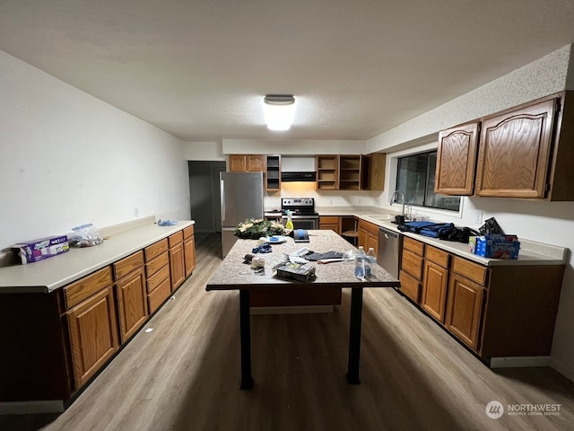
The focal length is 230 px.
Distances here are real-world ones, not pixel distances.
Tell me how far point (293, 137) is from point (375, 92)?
7.89 ft

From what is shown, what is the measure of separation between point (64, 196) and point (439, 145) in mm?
3794

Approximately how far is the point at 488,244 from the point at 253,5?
7.47 feet

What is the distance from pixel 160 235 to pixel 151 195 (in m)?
1.25

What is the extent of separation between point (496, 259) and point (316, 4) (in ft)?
6.97

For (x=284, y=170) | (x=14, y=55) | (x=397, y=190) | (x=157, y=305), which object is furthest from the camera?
(x=284, y=170)

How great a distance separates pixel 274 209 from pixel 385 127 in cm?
257

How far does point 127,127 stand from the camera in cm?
302

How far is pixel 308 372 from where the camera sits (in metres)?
1.77

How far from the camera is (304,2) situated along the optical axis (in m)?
1.18

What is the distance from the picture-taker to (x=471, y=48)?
1.57 meters

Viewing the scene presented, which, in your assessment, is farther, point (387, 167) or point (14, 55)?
point (387, 167)

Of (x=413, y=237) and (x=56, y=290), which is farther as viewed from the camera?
(x=413, y=237)

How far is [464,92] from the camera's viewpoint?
2.33 m

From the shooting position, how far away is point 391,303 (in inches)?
112

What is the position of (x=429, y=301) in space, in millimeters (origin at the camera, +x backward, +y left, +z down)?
(-2465, -1505, 907)

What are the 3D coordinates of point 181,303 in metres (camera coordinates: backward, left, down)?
(-2.80, 1.27, 1.06)

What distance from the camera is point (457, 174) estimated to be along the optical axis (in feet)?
7.73

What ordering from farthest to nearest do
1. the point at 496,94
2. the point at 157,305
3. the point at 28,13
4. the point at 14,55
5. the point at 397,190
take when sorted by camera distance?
the point at 397,190, the point at 157,305, the point at 496,94, the point at 14,55, the point at 28,13

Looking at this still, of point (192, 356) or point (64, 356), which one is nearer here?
point (64, 356)

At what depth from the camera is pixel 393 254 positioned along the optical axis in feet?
10.2

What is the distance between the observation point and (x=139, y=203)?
3279 mm

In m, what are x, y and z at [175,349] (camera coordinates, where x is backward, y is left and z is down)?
(-2.03, 0.97, 1.17)
